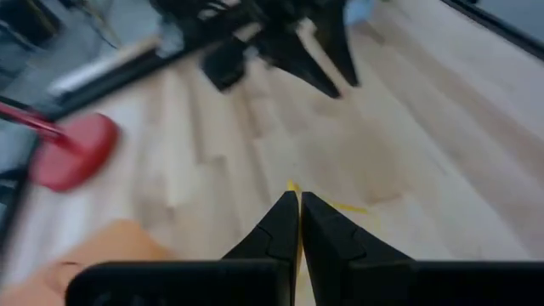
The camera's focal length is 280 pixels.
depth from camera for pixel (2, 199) 0.444 m or so.
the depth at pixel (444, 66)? That's 0.319 m.
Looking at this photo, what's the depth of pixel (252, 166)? About 0.332 m.
